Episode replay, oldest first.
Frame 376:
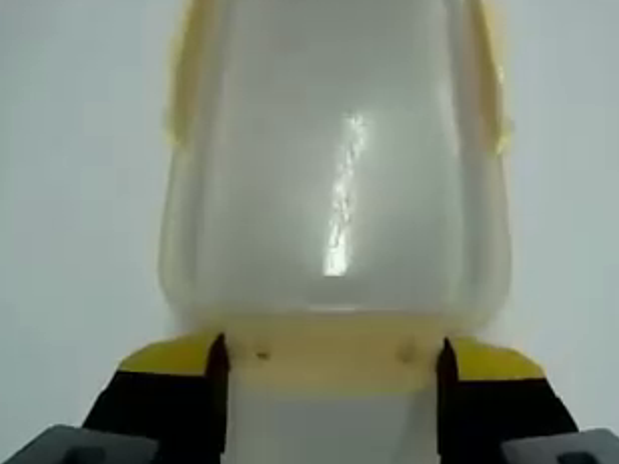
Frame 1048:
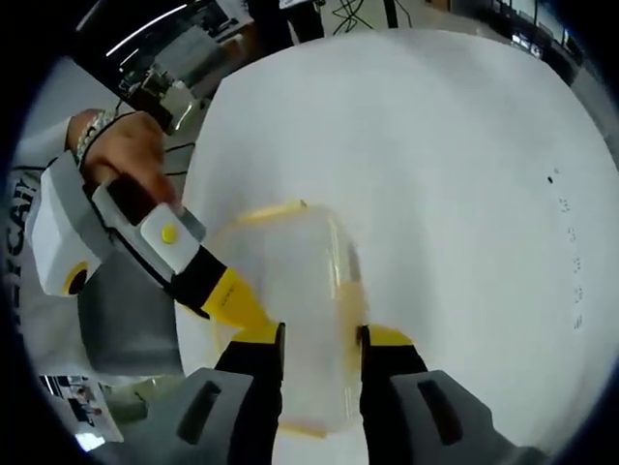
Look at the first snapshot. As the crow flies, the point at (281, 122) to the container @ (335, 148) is 2.0 cm.
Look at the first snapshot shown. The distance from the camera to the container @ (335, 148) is 13.6 cm.
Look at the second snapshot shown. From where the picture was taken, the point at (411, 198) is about 19.7 cm away.
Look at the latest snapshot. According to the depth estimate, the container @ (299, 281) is 21.1 cm from the camera.
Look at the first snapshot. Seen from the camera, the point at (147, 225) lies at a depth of 14.1 cm.
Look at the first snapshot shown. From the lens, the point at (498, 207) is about 13.5 cm away.
